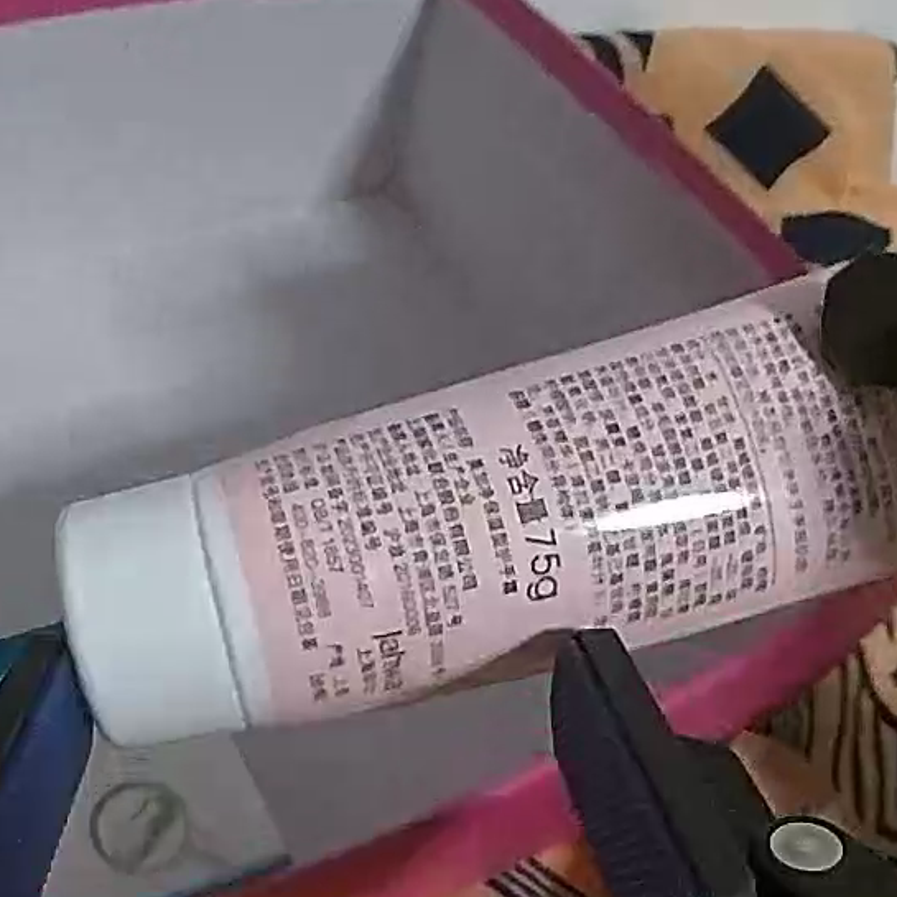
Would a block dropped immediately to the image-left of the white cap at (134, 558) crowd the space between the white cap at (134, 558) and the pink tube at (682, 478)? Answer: No.
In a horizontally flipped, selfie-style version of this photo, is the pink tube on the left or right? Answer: Left.
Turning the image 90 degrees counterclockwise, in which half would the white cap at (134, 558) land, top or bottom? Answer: Bottom.
